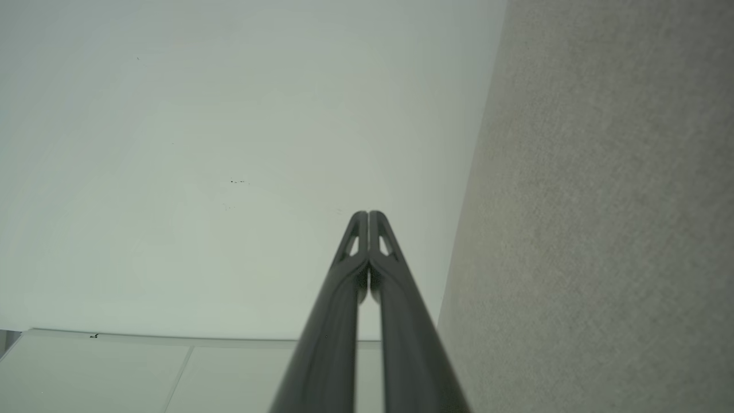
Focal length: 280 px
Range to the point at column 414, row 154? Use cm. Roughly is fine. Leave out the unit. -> 63
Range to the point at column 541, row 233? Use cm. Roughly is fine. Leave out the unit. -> 21
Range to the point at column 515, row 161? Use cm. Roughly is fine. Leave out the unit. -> 25
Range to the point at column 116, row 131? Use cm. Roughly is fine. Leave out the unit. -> 61
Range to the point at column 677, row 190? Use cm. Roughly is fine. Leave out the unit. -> 12
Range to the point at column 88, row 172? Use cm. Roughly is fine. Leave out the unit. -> 66
